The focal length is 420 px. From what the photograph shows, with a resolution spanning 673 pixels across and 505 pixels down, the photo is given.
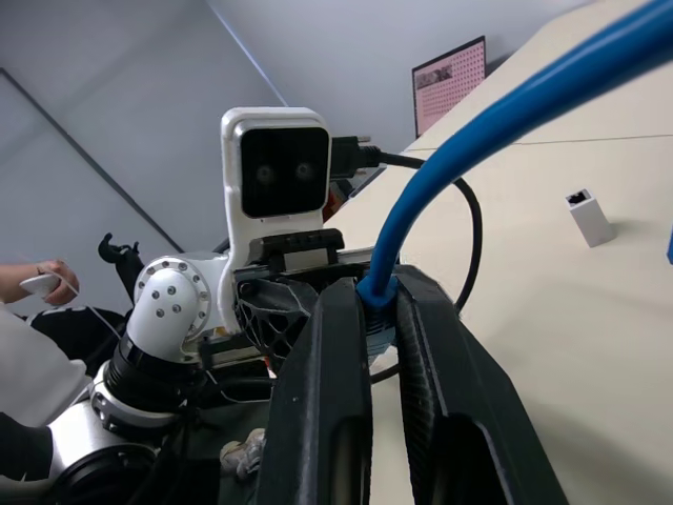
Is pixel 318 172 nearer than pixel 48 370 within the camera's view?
Yes

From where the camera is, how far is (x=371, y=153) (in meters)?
0.200

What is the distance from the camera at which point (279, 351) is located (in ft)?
0.443

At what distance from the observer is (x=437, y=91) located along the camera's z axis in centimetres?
115.6

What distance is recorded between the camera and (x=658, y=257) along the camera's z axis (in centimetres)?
24.0

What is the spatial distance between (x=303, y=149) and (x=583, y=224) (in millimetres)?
205

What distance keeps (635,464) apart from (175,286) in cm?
24.2

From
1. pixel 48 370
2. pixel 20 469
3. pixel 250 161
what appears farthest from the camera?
pixel 48 370

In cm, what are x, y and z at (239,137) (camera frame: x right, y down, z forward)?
(-3.6, -4.6, 16.4)

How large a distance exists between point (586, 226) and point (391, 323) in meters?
0.240

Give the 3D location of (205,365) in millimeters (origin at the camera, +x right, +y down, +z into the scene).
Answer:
(-63, 56, 207)

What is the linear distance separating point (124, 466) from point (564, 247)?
0.330 m

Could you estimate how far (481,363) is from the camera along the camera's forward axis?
0.215 feet

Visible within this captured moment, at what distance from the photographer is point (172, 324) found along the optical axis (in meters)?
0.249

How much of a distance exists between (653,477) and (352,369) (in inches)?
7.05

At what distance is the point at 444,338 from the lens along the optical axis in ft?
0.226

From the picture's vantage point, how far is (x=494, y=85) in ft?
1.973

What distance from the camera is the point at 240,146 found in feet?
0.543

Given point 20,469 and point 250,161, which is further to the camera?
point 20,469

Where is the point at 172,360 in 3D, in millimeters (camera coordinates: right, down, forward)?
(-101, 69, 264)

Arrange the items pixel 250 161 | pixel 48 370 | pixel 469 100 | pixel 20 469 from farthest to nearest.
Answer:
1. pixel 48 370
2. pixel 469 100
3. pixel 20 469
4. pixel 250 161

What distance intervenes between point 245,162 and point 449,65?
108.3 centimetres

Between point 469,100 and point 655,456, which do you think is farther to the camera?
point 469,100
